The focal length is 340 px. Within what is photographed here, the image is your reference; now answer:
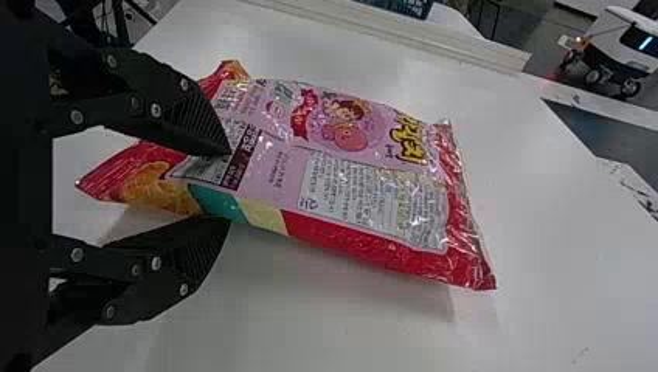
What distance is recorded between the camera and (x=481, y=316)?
222 millimetres

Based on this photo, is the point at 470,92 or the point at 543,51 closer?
the point at 470,92

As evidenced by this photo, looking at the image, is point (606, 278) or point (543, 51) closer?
point (606, 278)

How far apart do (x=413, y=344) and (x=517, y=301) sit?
3.81 inches

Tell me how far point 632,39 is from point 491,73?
4052mm

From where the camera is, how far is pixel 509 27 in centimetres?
497.1

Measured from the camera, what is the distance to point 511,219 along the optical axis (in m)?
0.31

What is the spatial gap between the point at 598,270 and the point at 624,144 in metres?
3.28

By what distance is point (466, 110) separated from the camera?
0.45m

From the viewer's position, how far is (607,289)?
275 millimetres

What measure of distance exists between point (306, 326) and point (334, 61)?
362mm

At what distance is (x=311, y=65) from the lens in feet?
1.38

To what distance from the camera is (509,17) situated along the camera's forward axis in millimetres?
5547

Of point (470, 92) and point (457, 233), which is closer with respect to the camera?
point (457, 233)

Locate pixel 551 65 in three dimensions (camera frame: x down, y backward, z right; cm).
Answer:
(-142.6, -400.3, 260.3)

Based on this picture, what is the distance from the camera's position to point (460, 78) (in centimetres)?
54.2

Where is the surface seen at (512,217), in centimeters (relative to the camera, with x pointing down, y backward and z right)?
(3.1, -30.9, 16.5)
